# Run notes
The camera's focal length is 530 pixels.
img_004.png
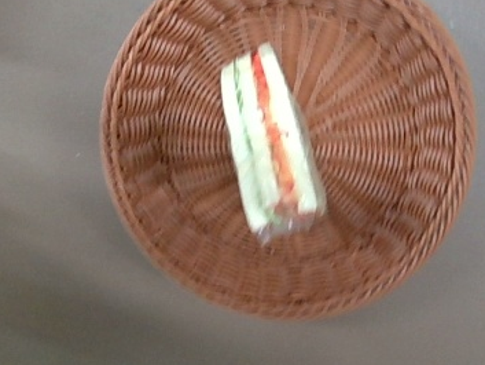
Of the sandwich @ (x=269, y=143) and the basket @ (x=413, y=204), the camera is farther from the basket.
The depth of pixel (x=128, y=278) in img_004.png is 52.1 centimeters.
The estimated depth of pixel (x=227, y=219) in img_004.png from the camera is 48.3 centimeters.
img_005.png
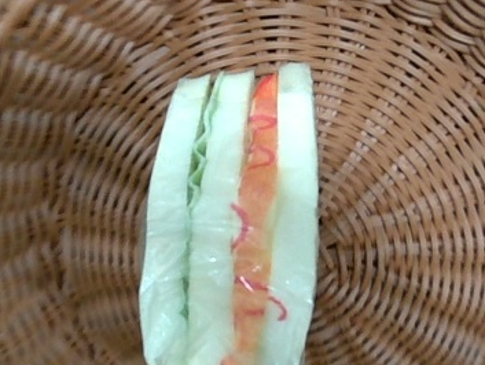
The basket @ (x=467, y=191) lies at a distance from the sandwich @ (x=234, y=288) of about 12.9 centimeters.
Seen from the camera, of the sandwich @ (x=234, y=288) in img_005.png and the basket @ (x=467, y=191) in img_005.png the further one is the basket.
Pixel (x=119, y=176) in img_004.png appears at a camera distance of 44.0 centimeters.
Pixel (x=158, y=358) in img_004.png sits 53.7 centimeters from the camera.
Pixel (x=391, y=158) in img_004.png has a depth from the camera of 45.0 centimeters.
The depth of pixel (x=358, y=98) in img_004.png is 43.8 centimeters.
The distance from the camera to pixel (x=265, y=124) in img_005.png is 16.7 centimeters.
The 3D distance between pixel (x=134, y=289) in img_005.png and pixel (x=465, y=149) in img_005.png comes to 16.0 centimeters.
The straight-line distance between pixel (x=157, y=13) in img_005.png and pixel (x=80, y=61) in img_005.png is 3.7 centimeters.
